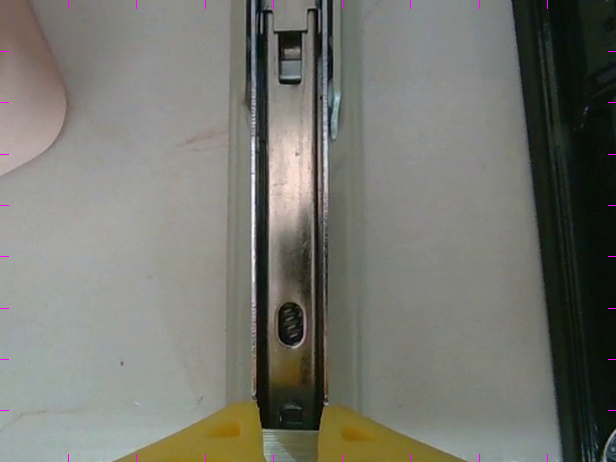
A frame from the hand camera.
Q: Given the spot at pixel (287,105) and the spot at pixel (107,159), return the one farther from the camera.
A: spot at pixel (107,159)
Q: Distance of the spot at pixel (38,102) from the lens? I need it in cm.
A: 11.9
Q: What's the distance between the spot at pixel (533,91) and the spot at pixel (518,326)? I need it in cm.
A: 5.8
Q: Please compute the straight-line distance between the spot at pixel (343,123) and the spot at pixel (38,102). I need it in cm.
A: 7.6
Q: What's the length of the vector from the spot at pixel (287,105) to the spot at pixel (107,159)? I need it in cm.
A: 5.8
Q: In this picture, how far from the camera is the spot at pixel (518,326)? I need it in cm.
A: 12.7
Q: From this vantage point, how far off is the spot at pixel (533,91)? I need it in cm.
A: 12.4
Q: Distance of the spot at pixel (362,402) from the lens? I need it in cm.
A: 12.9
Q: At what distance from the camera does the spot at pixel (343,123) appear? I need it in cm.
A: 13.0
